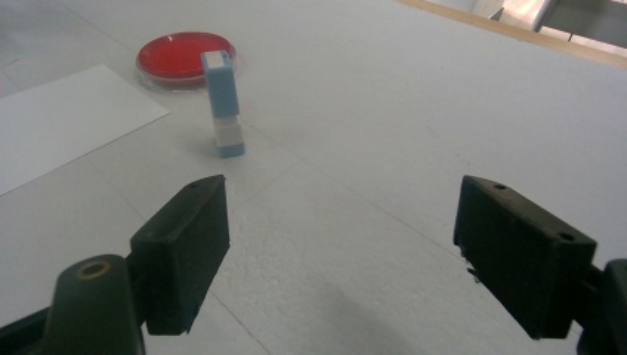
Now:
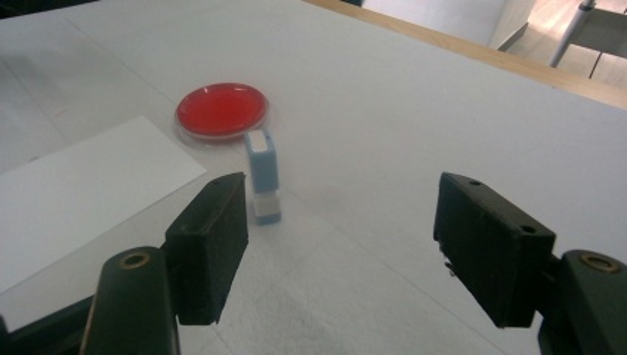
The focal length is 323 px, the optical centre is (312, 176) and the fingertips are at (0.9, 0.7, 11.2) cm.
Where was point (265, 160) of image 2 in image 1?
[221, 77]
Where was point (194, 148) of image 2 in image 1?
[157, 93]
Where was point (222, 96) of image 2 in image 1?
[186, 44]
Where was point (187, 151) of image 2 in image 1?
[149, 95]
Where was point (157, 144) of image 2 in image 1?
[118, 89]
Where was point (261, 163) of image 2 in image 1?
[217, 81]
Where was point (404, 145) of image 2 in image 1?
[373, 89]
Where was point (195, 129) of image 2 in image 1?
[157, 72]
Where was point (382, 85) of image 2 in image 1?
[353, 37]
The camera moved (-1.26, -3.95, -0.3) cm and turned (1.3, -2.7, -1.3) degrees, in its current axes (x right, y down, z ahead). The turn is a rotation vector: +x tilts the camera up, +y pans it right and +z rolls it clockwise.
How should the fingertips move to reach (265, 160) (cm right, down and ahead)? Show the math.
In image 1: (221, 77)
Lens distortion: small
Corrected for the turn = (221, 77) rotated by (-1.3, 2.7, 1.3) degrees = (240, 84)
Disparity in y = 84 − 160 = -76 px
Pixels from centre = 84 − 176 = -92 px
Depth = (focal length × move down − pixels from centre × move ahead) / disparity = (323 × (-3.95) − (-92) × (-0.3)) / (-76) = (-1275.85 − 27.6) / (-76) = -1303.45 / (-76) = 17.2 cm
Right of the camera = (x − centre x) × depth / focal length = (265 − 312) × 17.2 / 323 = -2.5 cm
Down from the camera = (y − centre y) × depth / focal length = (160 − 176) × 17.2 / 323 = -0.9 cm
Offset = (right, down, depth) − fingertips = (-2.5, -0.9, 17.2) − (0.9, 0.7, 11.2) = (-3.4, -1.6, 6.0) cm
Would the fingertips close on that exact spot? no
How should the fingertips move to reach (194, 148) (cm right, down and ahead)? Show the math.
In image 1: (157, 93)
Lens distortion: small
Corrected for the turn = (157, 93) rotated by (-1.3, 2.7, 1.3) degrees = (178, 99)
Disparity in y = 99 − 148 = -49 px
Pixels from centre = 99 − 176 = -77 px
Depth = (focal length × move down − pixels from centre × move ahead) / disparity = (323 × (-3.95) − (-77) × (-0.3)) / (-49) = (-1275.85 − 23.1) / (-49) = -1298.95 / (-49) = 26.5 cm
Right of the camera = (x − centre x) × depth / focal length = (194 − 312) × 26.5 / 323 = -9.7 cm
Down from the camera = (y − centre y) × depth / focal length = (148 − 176) × 26.5 / 323 = -2.3 cm
Offset = (right, down, depth) − fingertips = (-9.7, -2.3, 26.5) − (0.9, 0.7, 11.2) = (-10.6, -3.0, 15.3) cm
Would the fingertips close on that exact spot? no
